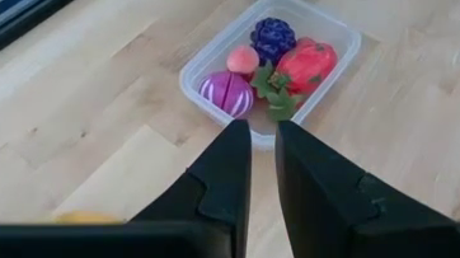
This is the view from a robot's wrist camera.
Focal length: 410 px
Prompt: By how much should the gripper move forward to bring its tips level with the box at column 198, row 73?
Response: 11.3 in or so.

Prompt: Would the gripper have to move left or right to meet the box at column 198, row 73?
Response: The answer is left.

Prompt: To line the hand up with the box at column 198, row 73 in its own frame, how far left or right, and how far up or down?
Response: Move the gripper 1.6 in to the left and 3.4 in down.

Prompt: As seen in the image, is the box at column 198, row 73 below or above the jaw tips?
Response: In the image, the box at column 198, row 73 is above the jaw tips.

